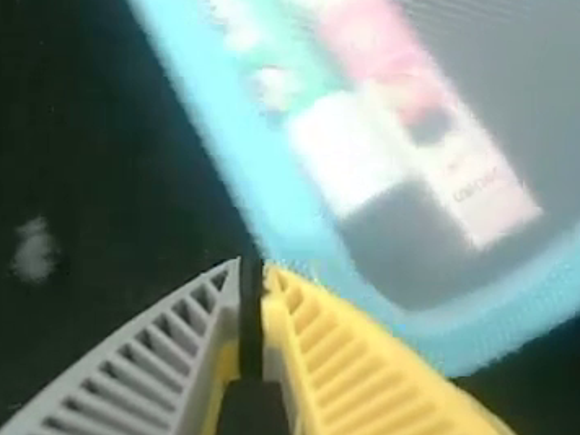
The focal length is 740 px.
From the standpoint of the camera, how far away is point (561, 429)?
15.1 cm

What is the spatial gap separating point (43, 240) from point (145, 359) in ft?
0.24

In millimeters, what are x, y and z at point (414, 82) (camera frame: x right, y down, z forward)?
(26, -28, 152)

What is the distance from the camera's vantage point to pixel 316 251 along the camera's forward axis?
0.456 ft

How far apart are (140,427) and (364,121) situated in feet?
0.26

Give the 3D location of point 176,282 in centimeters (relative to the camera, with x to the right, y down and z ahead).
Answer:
(-2.4, 1.4, 16.3)

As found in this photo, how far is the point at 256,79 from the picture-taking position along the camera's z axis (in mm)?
148

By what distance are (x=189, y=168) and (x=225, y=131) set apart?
25 millimetres

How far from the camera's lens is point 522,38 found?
6.35 inches

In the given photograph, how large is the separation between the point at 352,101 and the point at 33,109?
3.00 inches

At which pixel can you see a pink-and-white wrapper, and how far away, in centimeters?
(422, 116), 15.0 centimeters

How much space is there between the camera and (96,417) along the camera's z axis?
9.4 cm

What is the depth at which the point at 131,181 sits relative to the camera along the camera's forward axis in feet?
0.55

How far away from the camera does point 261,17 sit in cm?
15.2

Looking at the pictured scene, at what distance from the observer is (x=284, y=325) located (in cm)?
11.3
